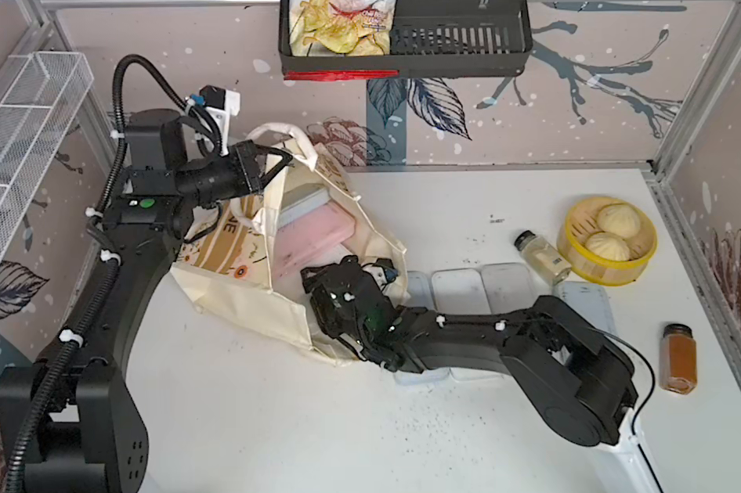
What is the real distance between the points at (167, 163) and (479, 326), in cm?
39.8
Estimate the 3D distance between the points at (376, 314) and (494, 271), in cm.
35.1
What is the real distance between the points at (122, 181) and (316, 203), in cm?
42.4
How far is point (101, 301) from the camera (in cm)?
50.9
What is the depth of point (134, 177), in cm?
64.8
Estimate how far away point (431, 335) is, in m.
0.687
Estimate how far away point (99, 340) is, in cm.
47.9
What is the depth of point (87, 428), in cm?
44.6
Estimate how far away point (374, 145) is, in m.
1.243
